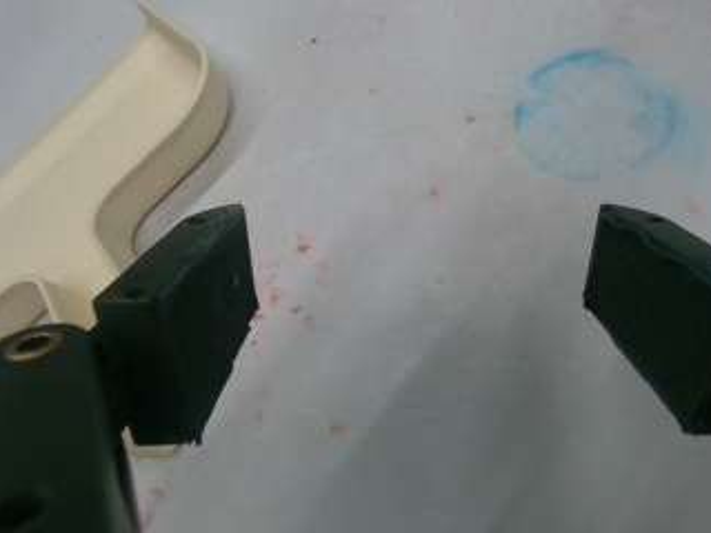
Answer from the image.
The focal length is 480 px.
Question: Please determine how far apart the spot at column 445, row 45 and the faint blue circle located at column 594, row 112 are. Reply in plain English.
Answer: Best guess: 6.2 cm.

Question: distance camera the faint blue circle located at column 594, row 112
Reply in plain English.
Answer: I'd say 14.0 cm.

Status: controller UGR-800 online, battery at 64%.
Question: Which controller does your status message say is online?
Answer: UGR-800

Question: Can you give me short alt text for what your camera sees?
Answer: Dark gripper jaws open over a pale surface with red specks and a blue ring, beside a curved cream-coloured object.

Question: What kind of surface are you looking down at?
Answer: A pale, marked, paper-like surface

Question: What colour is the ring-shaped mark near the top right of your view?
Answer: The ring-shaped mark is blue.

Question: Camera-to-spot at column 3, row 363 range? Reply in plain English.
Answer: It's 7.1 cm away.

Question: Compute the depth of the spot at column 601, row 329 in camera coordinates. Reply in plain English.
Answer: Somewhere near 11.5 cm.

